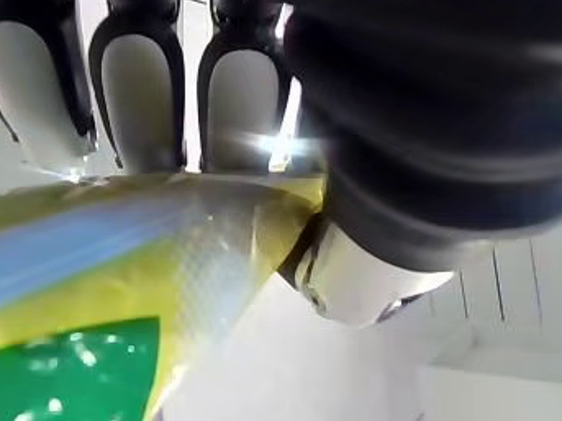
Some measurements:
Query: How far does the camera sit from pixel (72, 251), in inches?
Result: It's 2.7 inches away.
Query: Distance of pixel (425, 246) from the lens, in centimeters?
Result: The camera is 8.7 centimeters from pixel (425, 246).
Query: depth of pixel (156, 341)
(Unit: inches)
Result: Around 2.9 inches.
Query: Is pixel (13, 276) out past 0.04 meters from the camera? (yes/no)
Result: yes
